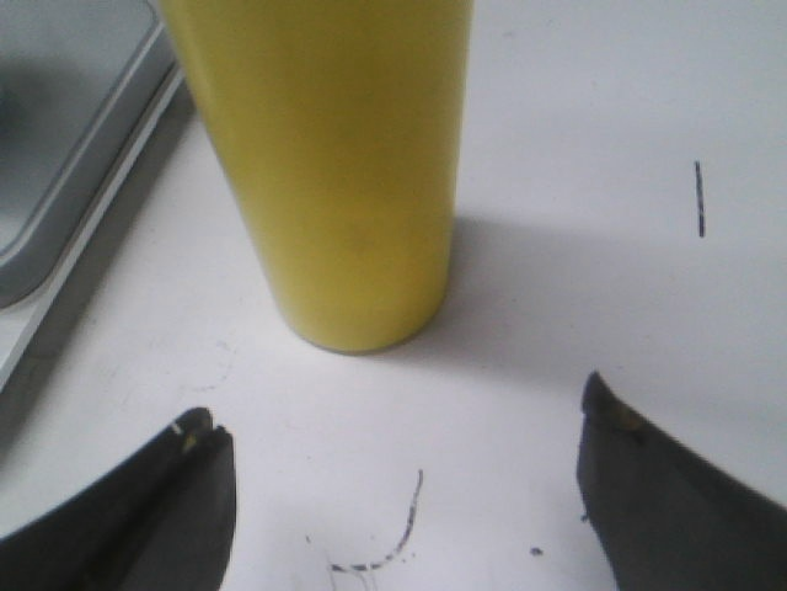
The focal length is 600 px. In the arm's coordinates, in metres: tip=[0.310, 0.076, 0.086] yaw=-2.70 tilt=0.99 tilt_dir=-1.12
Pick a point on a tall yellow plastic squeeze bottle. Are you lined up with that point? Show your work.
Tall yellow plastic squeeze bottle: pixel (328, 99)
Going straight down, the gripper lands at: (413, 533)
Error right in the picture ~ -0.011 m
Error up in the picture ~ 0.047 m
Picture right, in the arm's axes = (cos(yaw), sin(yaw)) = (cos(-2.70), sin(-2.70)) = (-0.904, -0.427)
Picture up, in the arm's axes = (-sin(yaw), cos(yaw)) = (0.427, -0.904)
Move = error right * picture right + error up * picture up = -0.011 * (-0.904, -0.427) + 0.047 * (0.427, -0.904) = (0.030, -0.038) m
Goal = tip + move = (0.310, 0.076) + (0.030, -0.038) = (0.340, 0.038) m
Length of the move = sqrt(0.030**2 + (-0.038)**2) = 0.048 m
Lined up (within 0.02 m)? 0.048 >= 0.02, so no
